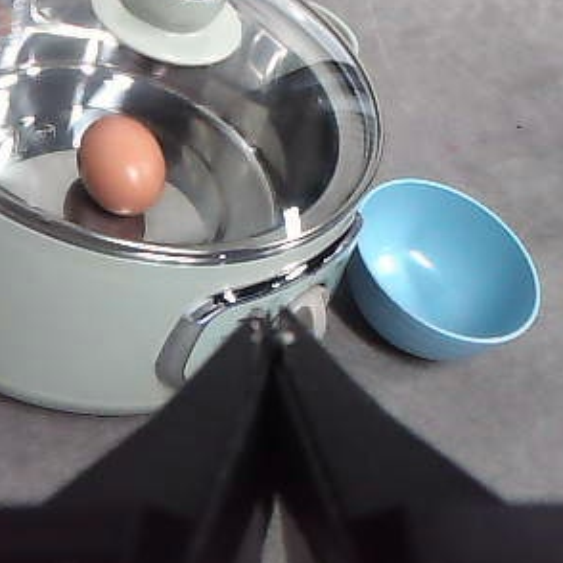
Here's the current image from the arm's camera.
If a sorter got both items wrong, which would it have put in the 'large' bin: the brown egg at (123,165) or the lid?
the brown egg

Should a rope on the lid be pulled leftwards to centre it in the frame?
no

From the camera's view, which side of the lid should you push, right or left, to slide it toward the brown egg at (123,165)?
left

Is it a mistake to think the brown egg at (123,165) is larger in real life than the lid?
yes

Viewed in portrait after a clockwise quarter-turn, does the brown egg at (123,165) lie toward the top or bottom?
top

